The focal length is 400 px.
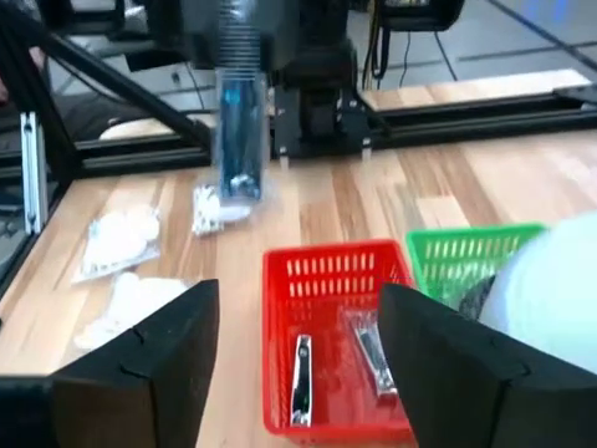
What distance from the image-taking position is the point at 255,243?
0.435m

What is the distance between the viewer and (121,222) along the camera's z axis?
444 mm

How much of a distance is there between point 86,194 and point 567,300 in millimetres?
557

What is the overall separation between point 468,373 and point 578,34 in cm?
384.3

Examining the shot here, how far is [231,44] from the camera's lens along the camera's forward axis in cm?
10.9

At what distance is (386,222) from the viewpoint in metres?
0.447

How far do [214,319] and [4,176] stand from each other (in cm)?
61.3

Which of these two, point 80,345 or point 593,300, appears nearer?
point 593,300

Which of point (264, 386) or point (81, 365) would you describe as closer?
point (81, 365)

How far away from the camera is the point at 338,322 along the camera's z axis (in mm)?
352

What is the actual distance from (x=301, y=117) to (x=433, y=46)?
2.995 m

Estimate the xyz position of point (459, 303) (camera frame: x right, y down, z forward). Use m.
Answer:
(0.126, 0.062, 0.329)

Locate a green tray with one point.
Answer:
[459, 254]

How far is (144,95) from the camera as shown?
487 mm

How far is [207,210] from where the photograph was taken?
455 millimetres

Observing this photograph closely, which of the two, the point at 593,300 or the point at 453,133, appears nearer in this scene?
the point at 593,300

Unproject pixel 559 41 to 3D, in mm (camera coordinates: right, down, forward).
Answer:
(1815, -1279, 2985)

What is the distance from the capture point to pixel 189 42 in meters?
0.110
